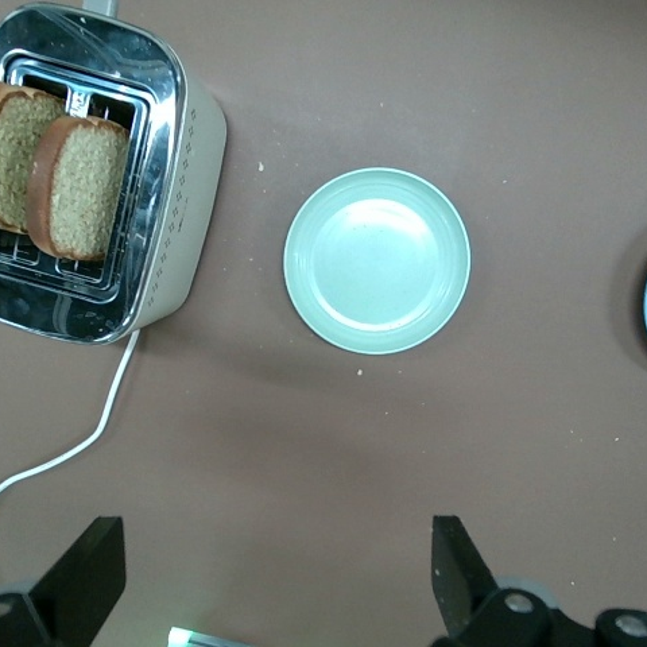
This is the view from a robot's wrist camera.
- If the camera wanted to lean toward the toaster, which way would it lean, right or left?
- Left.
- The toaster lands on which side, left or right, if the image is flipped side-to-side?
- Right.
